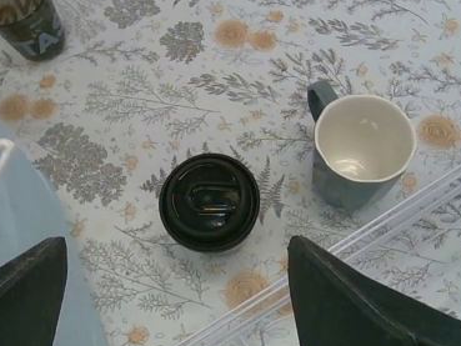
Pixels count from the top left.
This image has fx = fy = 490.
If a pan meant to centre the grey handled mug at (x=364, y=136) went the wrong way, which edge of the view would the grey handled mug drift toward, left or right?
Right
If the black lid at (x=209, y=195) were moved to the other side of the grey handled mug, which way would it travel in the picture, right or left?
Right
